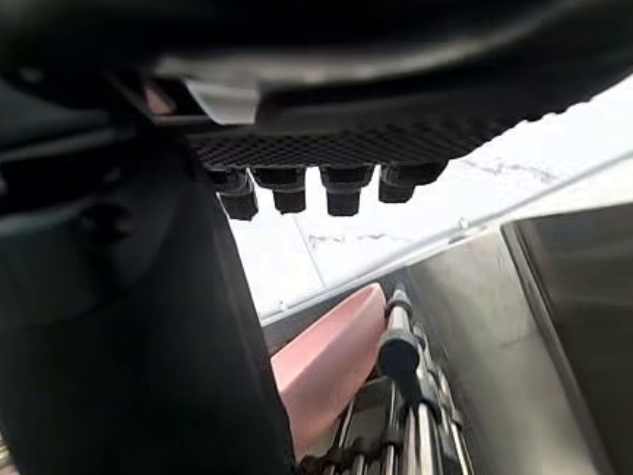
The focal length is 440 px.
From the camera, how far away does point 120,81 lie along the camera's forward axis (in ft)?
0.168

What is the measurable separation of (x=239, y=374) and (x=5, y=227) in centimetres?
3.3

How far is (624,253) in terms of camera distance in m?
0.224

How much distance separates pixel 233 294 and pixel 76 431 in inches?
0.98

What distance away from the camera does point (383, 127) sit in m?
0.070

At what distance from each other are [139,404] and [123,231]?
0.020 meters

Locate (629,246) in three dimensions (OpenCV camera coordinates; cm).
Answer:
(15.6, 0.5, 22.2)

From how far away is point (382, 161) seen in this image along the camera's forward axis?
0.089 meters

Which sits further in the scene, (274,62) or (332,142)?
(332,142)

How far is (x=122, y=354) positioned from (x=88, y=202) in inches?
0.68

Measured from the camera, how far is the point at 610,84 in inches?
2.55

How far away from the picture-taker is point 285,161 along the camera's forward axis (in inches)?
3.36

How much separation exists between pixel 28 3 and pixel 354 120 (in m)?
0.040

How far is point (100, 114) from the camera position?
0.171 ft

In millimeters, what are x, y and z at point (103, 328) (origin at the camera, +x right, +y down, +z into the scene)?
(-24, 10, 48)

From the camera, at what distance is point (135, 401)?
5.0 cm

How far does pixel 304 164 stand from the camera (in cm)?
9.1

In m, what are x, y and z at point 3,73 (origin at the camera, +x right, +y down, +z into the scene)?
(-0.034, -0.018, 0.049)

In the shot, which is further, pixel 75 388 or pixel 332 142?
pixel 332 142
